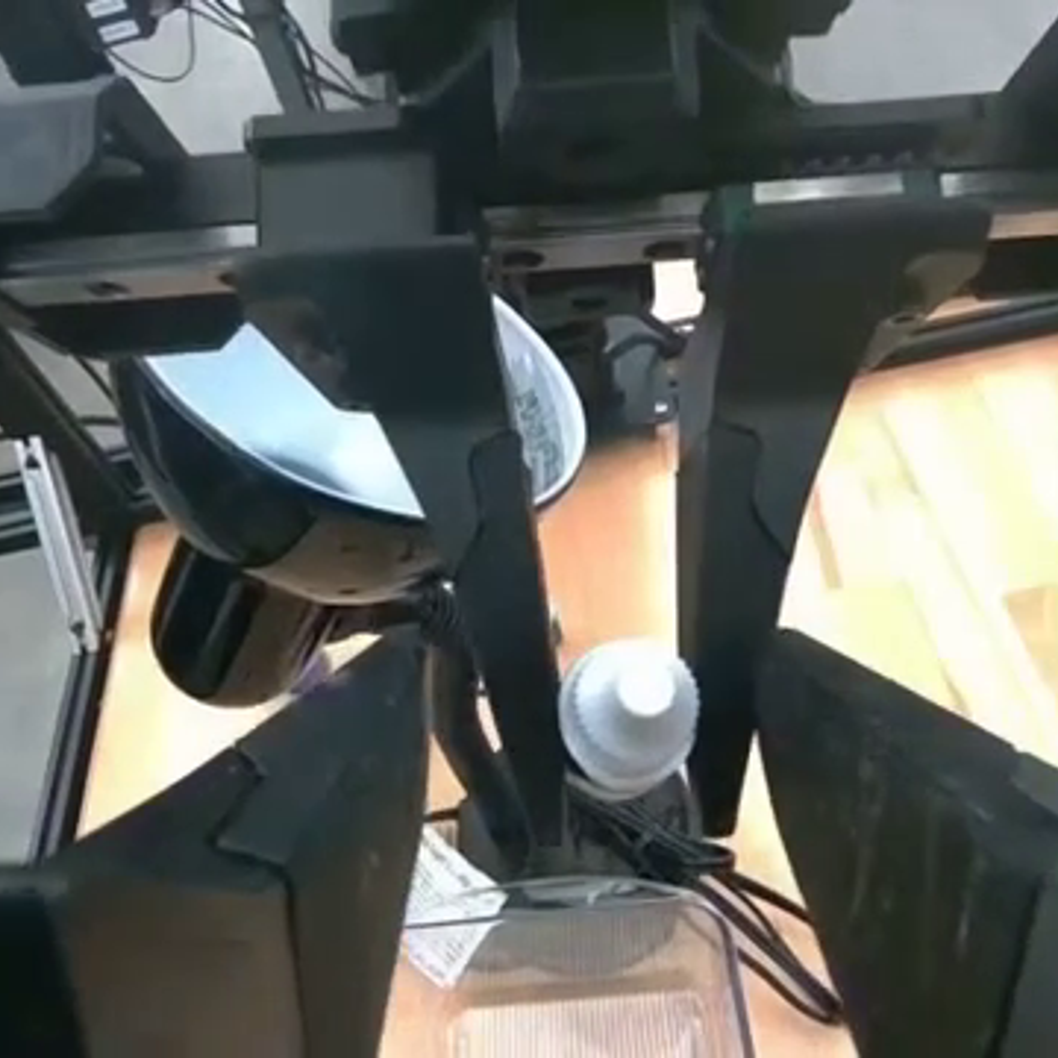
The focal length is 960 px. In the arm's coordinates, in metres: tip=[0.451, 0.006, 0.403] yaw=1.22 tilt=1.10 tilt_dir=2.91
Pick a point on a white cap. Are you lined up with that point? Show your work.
White cap: at (627, 692)
Spot straight below the gripper: (614, 725)
Gap right in the picture ≈ 0.002 m
Gap up in the picture ≈ 0.002 m
Picture right, in the arm's axes = (cos(yaw), sin(yaw)) = (cos(1.22), sin(1.22)) = (0.344, 0.939)
Picture up, in the arm's axes = (-sin(yaw), cos(yaw)) = (-0.939, 0.344)
Move = gap right × picture right + gap up × picture up = 0.002 × (0.344, 0.939) + 0.002 × (-0.939, 0.344) = (-0.001, 0.003) m
Target = tip + move = (0.451, 0.006) + (-0.001, 0.003) = (0.450, 0.009) m
Distance to move = √((-0.001)² + 0.003²) = 0.003 m
Lined up (within 0.02 m)? 0.003 < 0.02, so yes
